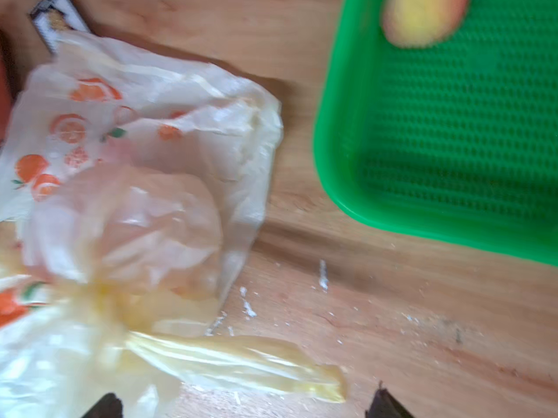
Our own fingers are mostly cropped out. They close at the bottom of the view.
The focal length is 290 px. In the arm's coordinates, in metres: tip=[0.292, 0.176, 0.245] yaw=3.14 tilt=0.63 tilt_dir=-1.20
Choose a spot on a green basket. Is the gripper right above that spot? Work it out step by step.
Green basket: pixel (499, 140)
Spot straight below the gripper: (303, 318)
Error right in the picture ≈ 0.189 m
Error up in the picture ≈ 0.164 m
Picture right, in the arm's axes = (cos(yaw), sin(yaw)) = (cos(3.14), sin(3.14)) = (-1.000, 0.002)
Picture up, in the arm's axes = (-sin(yaw), cos(yaw)) = (-0.002, -1.000)
Move = error right × picture right + error up × picture up = 0.189 × (-1.000, 0.002) + 0.164 × (-0.002, -1.000) = (-0.189, -0.164) m
New position = tip + move = (0.292, 0.176) + (-0.189, -0.164) = (0.103, 0.012) m
Length of the move = √((-0.189)² + (-0.164)²) = 0.250 m
Lined up (within 0.02 m)? 0.250 ≥ 0.02, so no
